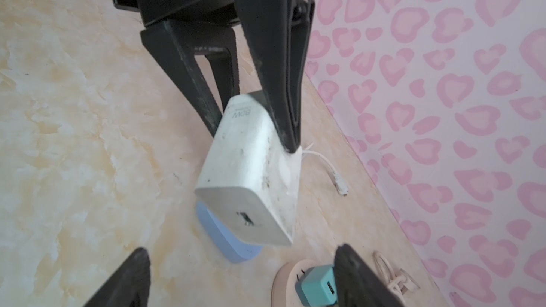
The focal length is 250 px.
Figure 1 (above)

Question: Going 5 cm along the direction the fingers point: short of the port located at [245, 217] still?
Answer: No.

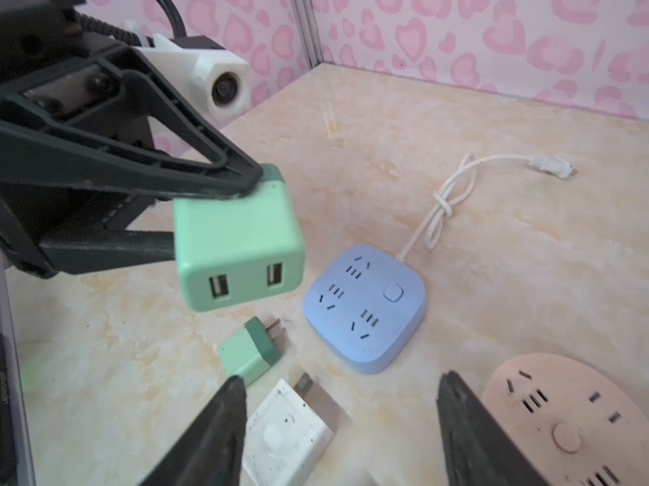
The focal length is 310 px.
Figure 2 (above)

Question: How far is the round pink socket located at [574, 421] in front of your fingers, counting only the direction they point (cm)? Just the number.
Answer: 5.9

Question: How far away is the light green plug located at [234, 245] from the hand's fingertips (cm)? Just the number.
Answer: 5.3

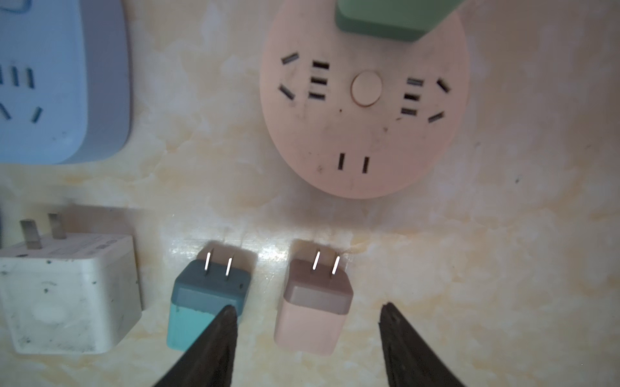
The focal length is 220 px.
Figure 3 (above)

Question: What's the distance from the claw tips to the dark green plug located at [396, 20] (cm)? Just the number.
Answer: 11.8

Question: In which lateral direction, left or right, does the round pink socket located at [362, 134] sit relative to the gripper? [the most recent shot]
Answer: right

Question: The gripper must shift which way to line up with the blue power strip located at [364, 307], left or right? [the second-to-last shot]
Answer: right

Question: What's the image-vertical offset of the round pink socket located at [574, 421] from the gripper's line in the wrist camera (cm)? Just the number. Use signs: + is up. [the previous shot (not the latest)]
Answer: -11.2

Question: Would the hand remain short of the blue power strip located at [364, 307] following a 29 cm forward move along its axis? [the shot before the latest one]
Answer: No.

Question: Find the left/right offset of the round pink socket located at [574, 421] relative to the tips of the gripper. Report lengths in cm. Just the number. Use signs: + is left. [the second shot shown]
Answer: -15.1

